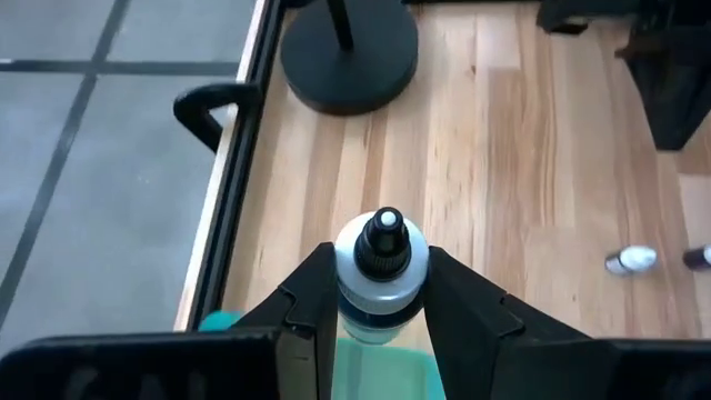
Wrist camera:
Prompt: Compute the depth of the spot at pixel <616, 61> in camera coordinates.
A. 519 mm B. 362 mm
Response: B. 362 mm

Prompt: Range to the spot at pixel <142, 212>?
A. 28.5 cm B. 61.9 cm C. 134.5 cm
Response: C. 134.5 cm

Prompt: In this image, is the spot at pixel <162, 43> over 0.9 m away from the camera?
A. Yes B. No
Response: A. Yes

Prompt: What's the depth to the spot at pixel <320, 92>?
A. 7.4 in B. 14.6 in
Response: B. 14.6 in

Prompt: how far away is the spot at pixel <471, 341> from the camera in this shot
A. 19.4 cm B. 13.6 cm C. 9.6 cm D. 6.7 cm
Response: D. 6.7 cm

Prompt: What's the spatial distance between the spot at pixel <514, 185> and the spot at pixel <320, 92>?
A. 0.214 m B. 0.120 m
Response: A. 0.214 m

